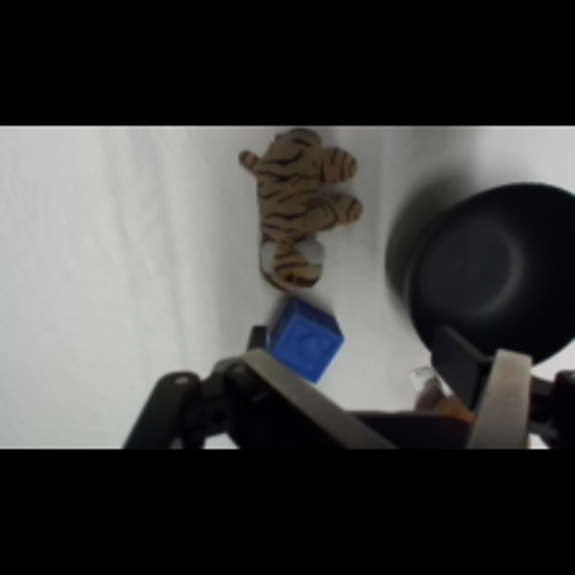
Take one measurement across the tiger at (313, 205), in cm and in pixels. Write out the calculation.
Real size: about 9.0 cm
Opposite edges: (260, 216), (356, 197)
Apparent size = sqrt((356 - 260)^2 + (216 - 197)^2) = 98 px
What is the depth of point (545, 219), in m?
0.28
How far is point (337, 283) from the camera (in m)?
0.33
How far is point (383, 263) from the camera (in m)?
0.32
